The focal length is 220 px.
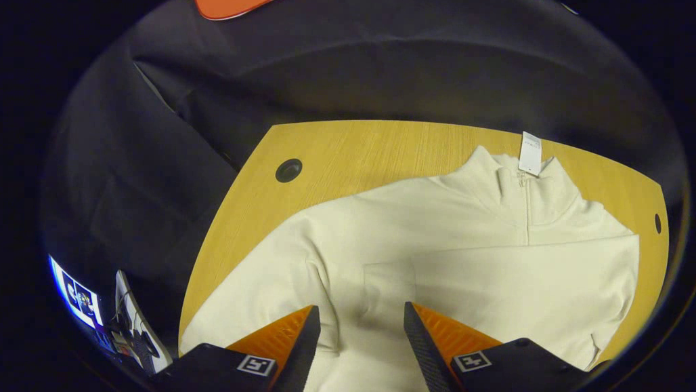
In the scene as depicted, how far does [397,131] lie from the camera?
0.380 m

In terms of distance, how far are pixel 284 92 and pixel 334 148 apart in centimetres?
17.3

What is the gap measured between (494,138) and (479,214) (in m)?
0.185

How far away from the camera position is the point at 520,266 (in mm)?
178

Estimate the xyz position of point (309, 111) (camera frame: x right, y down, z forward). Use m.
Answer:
(-0.085, -0.206, 0.431)

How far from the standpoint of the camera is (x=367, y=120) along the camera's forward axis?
1.390 ft

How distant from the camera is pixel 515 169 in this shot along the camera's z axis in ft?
0.826

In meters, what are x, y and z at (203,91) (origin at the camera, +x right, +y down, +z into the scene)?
(-0.369, -0.303, 0.397)

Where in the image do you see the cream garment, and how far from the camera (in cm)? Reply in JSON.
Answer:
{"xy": [462, 258], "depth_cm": 21.0}

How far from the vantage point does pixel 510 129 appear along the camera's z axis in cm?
30.2

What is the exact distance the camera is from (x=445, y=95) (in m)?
0.296

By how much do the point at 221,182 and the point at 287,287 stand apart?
58.5cm

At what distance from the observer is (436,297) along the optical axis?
0.193 metres

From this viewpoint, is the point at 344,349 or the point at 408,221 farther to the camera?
the point at 408,221

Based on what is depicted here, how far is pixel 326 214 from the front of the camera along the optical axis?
11.92 inches

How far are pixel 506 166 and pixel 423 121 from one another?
7.17 inches

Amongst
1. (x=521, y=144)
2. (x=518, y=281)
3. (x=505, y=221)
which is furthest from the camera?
(x=521, y=144)

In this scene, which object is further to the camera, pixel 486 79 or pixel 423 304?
pixel 486 79
